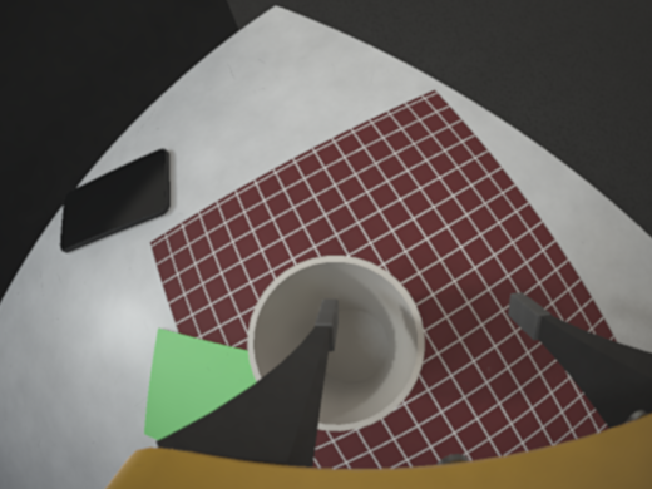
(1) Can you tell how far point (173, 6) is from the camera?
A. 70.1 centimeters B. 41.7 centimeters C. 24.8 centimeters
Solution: B.
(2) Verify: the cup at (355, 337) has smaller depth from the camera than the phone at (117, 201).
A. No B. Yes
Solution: B.
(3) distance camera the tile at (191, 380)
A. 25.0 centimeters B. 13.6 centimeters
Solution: A.
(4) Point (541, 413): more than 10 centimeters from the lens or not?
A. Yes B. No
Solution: A.
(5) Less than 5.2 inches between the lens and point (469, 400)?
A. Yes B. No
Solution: B.
